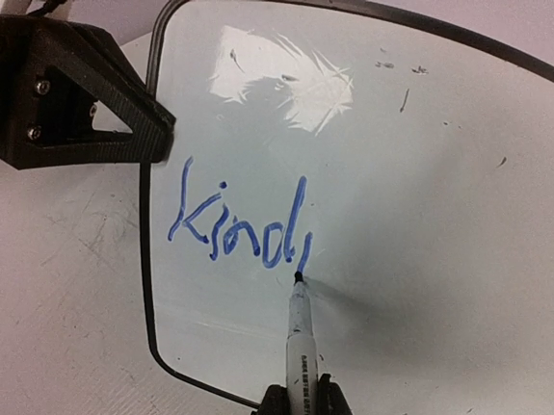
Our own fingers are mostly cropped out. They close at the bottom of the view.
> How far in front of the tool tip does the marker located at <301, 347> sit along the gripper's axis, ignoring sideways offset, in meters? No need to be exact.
0.01 m
